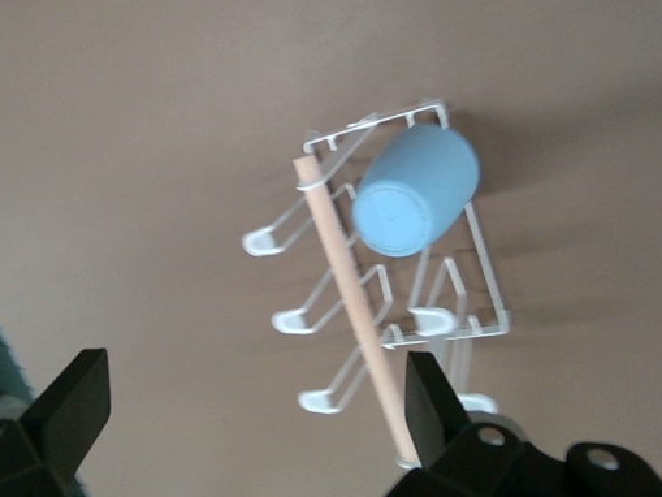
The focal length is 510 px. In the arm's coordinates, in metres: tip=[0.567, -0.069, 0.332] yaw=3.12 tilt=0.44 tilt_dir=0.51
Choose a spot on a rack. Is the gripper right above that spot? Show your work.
Rack: at (492, 286)
Spot straight below the gripper: (377, 209)
Offset right in the picture ~ 0.077 m
Offset up in the picture ~ -0.125 m
Picture right, in the arm's axes = (cos(yaw), sin(yaw)) = (cos(3.12), sin(3.12)) = (-1.000, 0.022)
Picture up, in the arm's axes = (-sin(yaw), cos(yaw)) = (-0.022, -1.000)
Move = offset right * picture right + offset up * picture up = 0.077 * (-1.000, 0.022) + (-0.125) * (-0.022, -1.000) = (-0.074, 0.127) m
Target = tip + move = (0.567, -0.069) + (-0.074, 0.127) = (0.493, 0.058) m
Length of the move = sqrt((-0.074)**2 + 0.127**2) = 0.147 m
Lined up (within 0.02 m)? 0.147 >= 0.02, so no
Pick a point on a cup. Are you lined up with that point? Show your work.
Cup: at (415, 189)
Spot straight below the gripper: (377, 209)
Offset right in the picture ~ 0.023 m
Offset up in the picture ~ 0.015 m
Picture right, in the arm's axes = (cos(yaw), sin(yaw)) = (cos(3.12), sin(3.12)) = (-1.000, 0.022)
Picture up, in the arm's axes = (-sin(yaw), cos(yaw)) = (-0.022, -1.000)
Move = offset right * picture right + offset up * picture up = 0.023 * (-1.000, 0.022) + 0.015 * (-0.022, -1.000) = (-0.023, -0.014) m
Target = tip + move = (0.567, -0.069) + (-0.023, -0.014) = (0.544, -0.083) m
Length of the move = sqrt((-0.023)**2 + (-0.014)**2) = 0.027 m
Lined up (within 0.02 m)? 0.027 >= 0.02, so no
